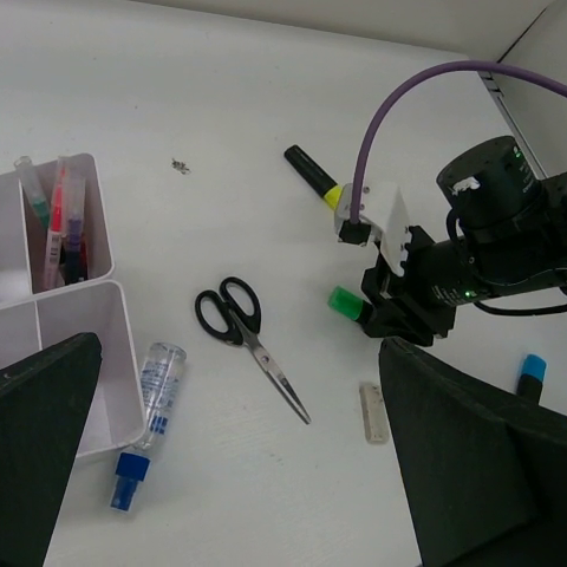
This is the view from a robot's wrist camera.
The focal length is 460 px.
For the green highlighter located at (x=350, y=305) versus the beige eraser located at (x=373, y=411) in the camera frame, the vertical direction is up.
The side of the image the white divided box located at (x=122, y=384) must move toward to reach the green highlighter located at (x=350, y=305) is the right.
In terms of distance from the viewer, the yellow-ended highlighter located at (x=312, y=175) is, compared with the blue cap located at (x=131, y=467), farther.
Sliding the yellow-ended highlighter located at (x=312, y=175) over to the blue cap located at (x=131, y=467) would move it in the image in this vertical direction: down.
Which way the white divided box located at (x=122, y=384) moves to reach the beige eraser located at (x=373, y=411), left or right in the image: right.
If the robot picked up the blue cap located at (x=131, y=467), it would carry it to the beige eraser located at (x=373, y=411) by moving it to the right in the frame.
Which way the white divided box located at (x=122, y=384) moves to reach the yellow-ended highlighter located at (x=312, y=175), left or right in the image: right.
the on-screen vertical direction for getting the yellow-ended highlighter located at (x=312, y=175) to the white divided box located at (x=122, y=384) is down
